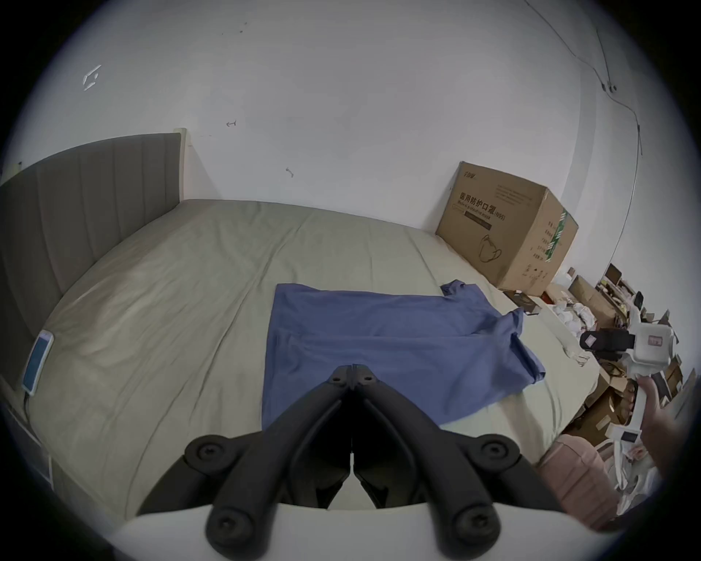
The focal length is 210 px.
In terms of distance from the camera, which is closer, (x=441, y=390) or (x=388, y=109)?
(x=441, y=390)

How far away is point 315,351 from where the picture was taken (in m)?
0.310

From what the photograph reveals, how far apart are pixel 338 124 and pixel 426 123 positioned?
45.2 cm

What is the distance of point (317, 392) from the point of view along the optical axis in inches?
3.21

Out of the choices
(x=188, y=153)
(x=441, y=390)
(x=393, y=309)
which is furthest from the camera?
(x=188, y=153)

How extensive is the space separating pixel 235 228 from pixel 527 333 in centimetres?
102.8

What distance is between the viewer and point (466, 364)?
34.9 cm

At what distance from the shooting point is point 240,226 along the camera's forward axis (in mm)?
620

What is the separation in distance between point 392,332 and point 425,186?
3.195ft

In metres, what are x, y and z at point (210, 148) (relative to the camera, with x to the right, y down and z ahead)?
(-0.720, -0.678, 0.757)

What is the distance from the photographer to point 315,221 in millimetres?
809

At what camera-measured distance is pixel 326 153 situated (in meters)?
0.891

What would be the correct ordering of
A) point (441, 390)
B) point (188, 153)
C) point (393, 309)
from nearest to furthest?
point (441, 390) → point (393, 309) → point (188, 153)

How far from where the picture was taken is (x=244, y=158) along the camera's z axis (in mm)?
834

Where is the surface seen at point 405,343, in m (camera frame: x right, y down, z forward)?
(0.099, 0.114, 0.360)

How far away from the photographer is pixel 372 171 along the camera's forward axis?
3.181 ft

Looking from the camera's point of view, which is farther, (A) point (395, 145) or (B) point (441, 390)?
(A) point (395, 145)

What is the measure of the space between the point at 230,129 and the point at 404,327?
1138mm

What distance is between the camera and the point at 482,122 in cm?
80.3

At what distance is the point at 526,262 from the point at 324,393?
101.1cm

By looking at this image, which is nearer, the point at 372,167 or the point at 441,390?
the point at 441,390

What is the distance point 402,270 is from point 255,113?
38.93 inches

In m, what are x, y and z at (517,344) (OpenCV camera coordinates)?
(0.437, 0.167, 0.415)
